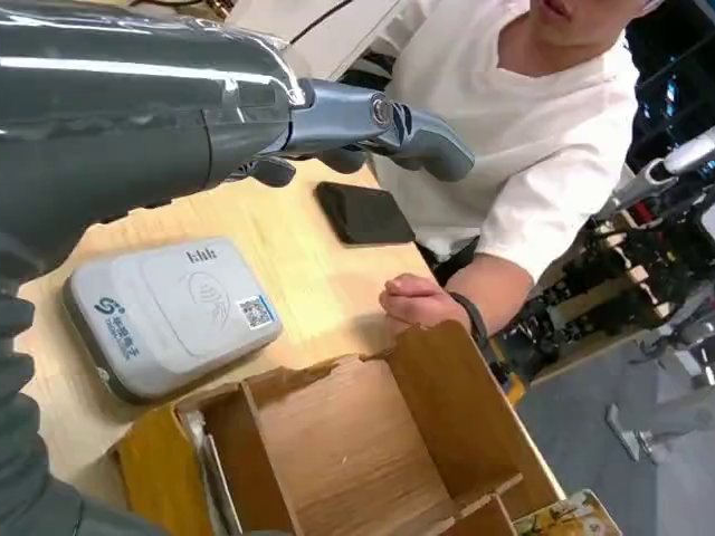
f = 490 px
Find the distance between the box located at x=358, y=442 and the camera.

28.1 cm

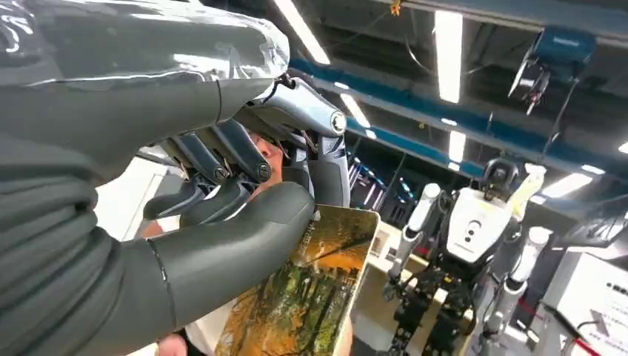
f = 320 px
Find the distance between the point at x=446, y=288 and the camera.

179.4 cm

